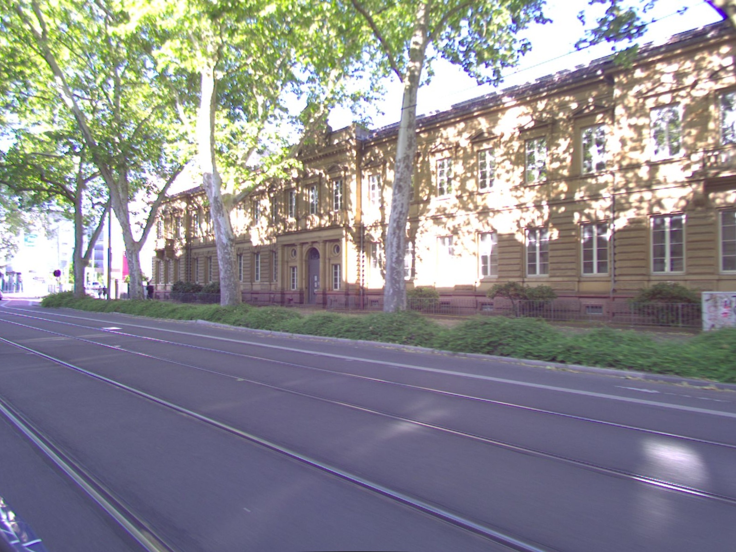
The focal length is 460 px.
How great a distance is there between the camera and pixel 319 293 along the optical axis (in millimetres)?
29954

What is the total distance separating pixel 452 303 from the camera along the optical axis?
24.3 m

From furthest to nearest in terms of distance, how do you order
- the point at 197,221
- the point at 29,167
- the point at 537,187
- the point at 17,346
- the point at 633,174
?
the point at 197,221, the point at 29,167, the point at 537,187, the point at 633,174, the point at 17,346

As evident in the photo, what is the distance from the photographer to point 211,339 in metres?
13.6

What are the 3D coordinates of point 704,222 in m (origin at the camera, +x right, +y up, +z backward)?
(12.21, 1.89, -16.95)

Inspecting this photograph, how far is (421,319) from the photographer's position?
13.6 meters

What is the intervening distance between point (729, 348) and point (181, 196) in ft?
144

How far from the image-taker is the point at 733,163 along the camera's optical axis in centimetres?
1585

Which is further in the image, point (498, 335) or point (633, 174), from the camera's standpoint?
point (633, 174)

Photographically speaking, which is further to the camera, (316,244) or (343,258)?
(316,244)

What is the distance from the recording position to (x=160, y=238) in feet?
157

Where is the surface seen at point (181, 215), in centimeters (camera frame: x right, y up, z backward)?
(-1816, 569, -4433)

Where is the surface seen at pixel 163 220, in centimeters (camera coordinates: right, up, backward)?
(-2104, 558, -4662)

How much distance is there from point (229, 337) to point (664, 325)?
15.6m

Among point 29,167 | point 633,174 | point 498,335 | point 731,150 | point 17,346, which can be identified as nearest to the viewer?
point 498,335

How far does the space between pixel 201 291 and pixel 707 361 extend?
33574mm

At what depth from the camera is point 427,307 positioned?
73.8 feet

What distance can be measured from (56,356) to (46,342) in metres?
3.26

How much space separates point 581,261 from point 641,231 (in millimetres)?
2773

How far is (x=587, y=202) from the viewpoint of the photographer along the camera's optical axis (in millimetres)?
20037

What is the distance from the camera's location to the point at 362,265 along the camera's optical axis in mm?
28633

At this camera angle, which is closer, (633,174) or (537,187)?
(633,174)

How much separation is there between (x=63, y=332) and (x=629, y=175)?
21981mm
